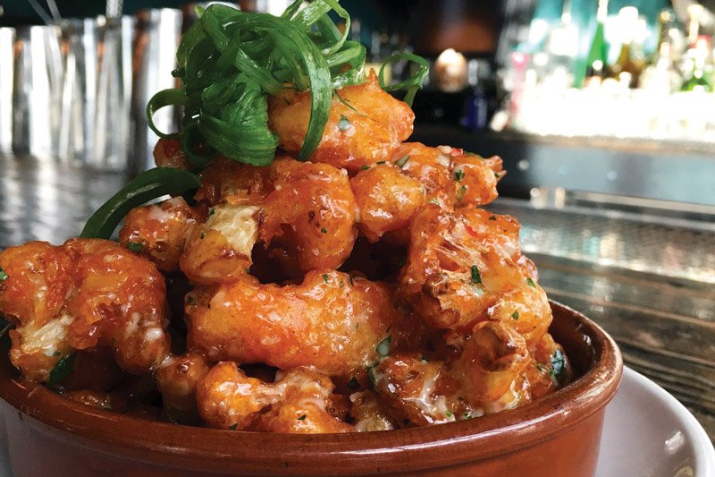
The overall length of the stainless steel cup near column 37, row 91 works out to 16 cm.
The distance from the camera to the stainless steel cup near column 37, row 91 is 126 cm.
